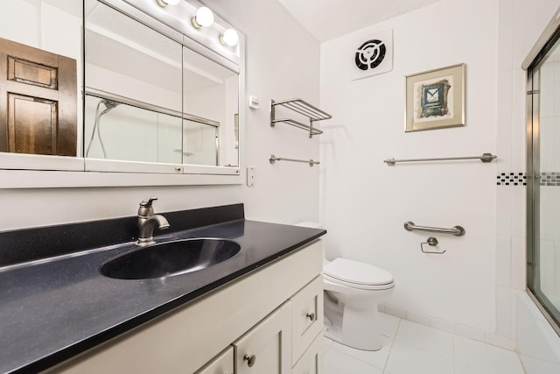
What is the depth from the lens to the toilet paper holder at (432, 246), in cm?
173.2
